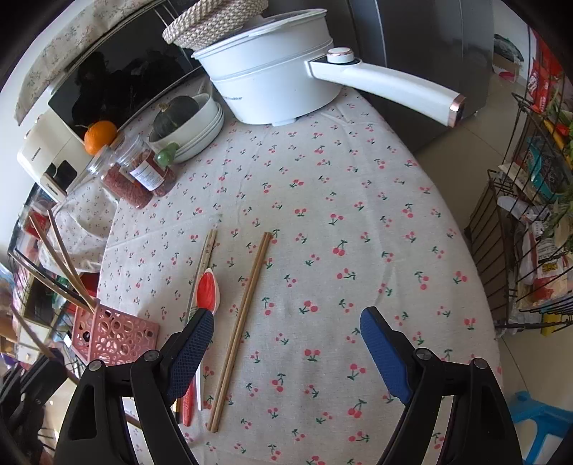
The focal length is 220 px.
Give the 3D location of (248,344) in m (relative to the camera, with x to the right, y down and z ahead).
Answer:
(-0.039, 0.092, 0.203)

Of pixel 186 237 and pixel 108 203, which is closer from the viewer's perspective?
pixel 186 237

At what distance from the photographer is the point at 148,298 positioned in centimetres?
26.9

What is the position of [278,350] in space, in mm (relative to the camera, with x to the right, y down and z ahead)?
(-9, 93, 192)

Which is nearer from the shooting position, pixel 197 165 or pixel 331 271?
pixel 331 271

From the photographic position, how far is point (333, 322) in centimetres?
18.8

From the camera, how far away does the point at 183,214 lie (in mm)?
313

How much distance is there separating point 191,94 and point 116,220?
1.253ft

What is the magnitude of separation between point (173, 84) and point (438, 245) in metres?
0.633

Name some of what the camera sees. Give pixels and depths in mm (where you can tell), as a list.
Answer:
- wire rack (530, 215)
- long handle (387, 86): 171 mm
- red spoon (207, 290): 228 mm

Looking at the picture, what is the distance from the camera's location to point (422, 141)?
0.539 meters

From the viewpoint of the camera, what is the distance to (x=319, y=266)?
0.216m

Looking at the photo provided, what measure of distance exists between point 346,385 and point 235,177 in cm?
29.9

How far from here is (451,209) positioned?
0.486 m

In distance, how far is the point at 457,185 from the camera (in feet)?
1.650

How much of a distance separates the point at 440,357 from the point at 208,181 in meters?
0.379

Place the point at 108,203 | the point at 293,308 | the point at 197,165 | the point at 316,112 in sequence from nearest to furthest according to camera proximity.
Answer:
1. the point at 293,308
2. the point at 316,112
3. the point at 197,165
4. the point at 108,203

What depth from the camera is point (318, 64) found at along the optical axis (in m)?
0.211
